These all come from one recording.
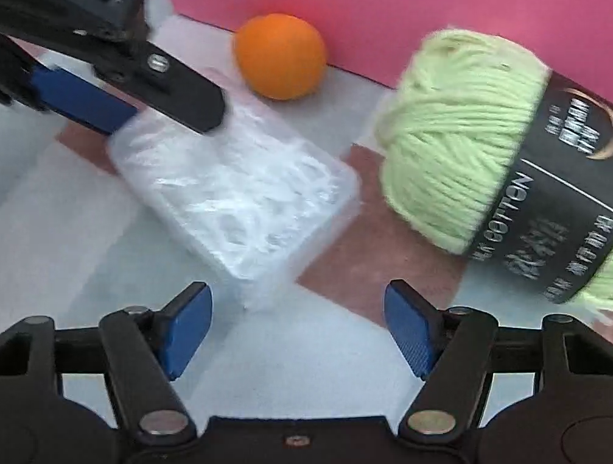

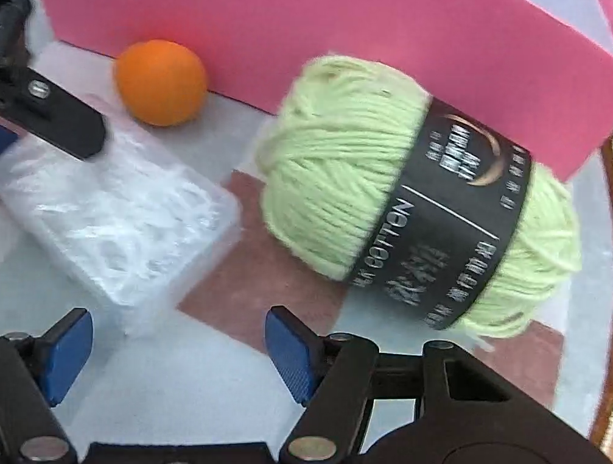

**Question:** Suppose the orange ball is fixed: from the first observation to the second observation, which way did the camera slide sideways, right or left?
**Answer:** right

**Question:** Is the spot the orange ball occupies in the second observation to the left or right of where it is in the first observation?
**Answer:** left

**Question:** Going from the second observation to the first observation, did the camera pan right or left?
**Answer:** left

